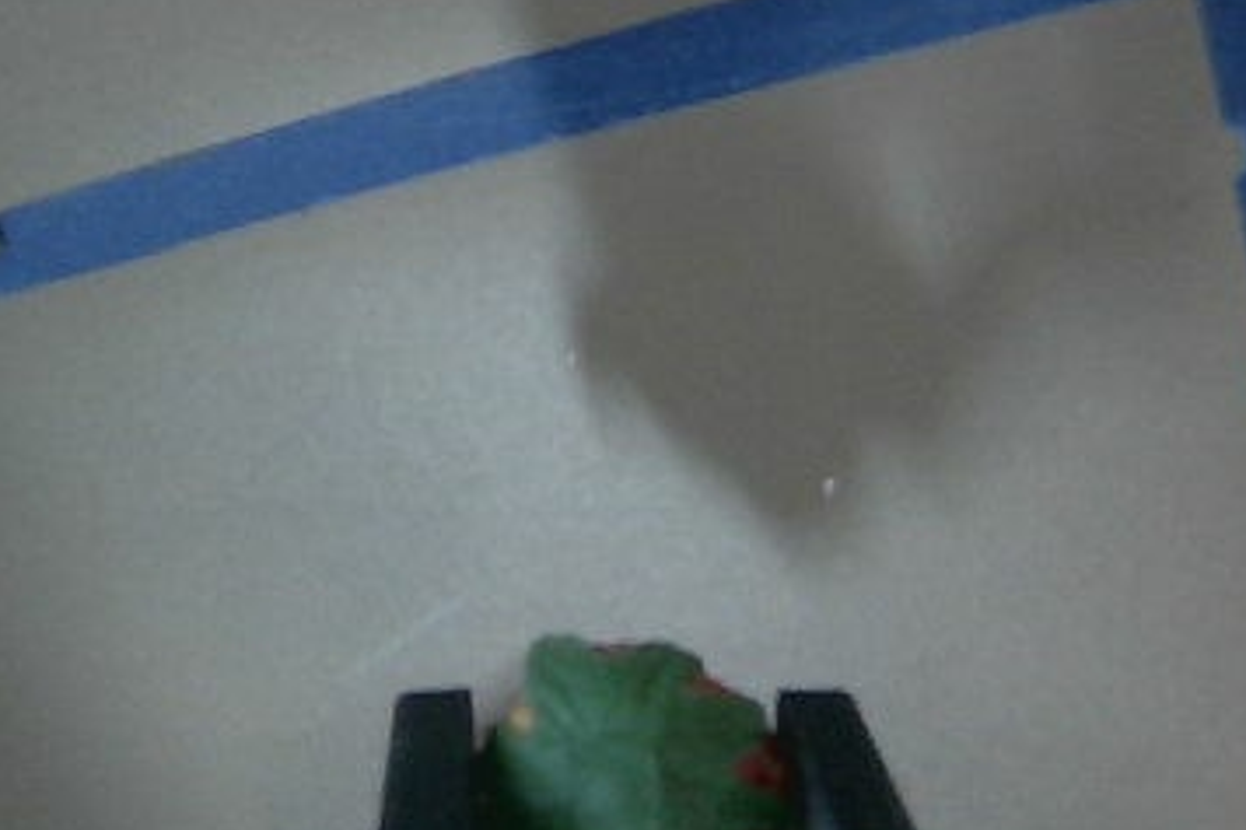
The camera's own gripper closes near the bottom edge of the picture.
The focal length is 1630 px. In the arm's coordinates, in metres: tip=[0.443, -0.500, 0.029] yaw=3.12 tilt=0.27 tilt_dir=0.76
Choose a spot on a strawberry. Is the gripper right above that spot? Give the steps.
Strawberry: at (631, 779)
Spot straight below the gripper: (625, 794)
Offset right in the image ≈ 0.003 m
Offset up in the image ≈ 0.016 m
Image right, in the arm's axes = (cos(yaw), sin(yaw)) = (cos(3.12), sin(3.12)) = (-1.000, 0.022)
Image up, in the arm's axes = (-sin(yaw), cos(yaw)) = (-0.022, -1.000)
Move = offset right × image right + offset up × image up = 0.003 × (-1.000, 0.022) + 0.016 × (-0.022, -1.000) = (-0.003, -0.016) m
New position = tip + move = (0.443, -0.500) + (-0.003, -0.016) = (0.440, -0.516) m
Length of the move = √((-0.003)² + (-0.016)²) = 0.016 m
Lined up (within 0.02 m)? 0.016 < 0.02, so yes
